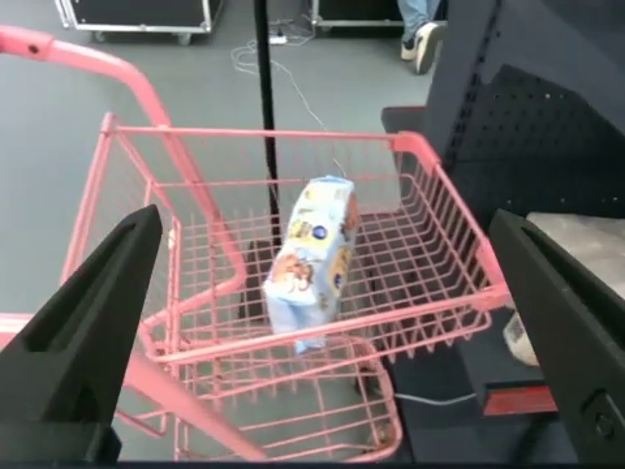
camera proximity the pack at [314, 261] vs the spot at [389, 91] - the pack at [314, 261]
the pack at [314, 261] to the spot at [477, 371] straight line - 30.2 cm
the spot at [17, 371] observed depth - 7.2 cm
the spot at [383, 87] camera range - 214.5 cm
